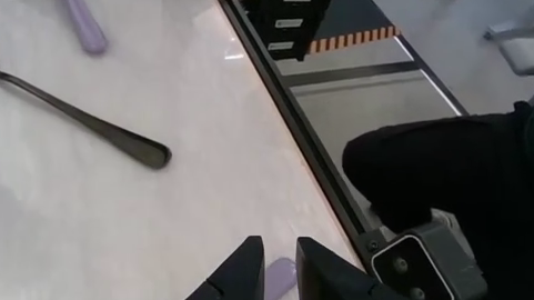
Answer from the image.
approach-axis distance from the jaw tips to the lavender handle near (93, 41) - 8 inches
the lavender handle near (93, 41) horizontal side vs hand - Left
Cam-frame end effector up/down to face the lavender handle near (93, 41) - Up
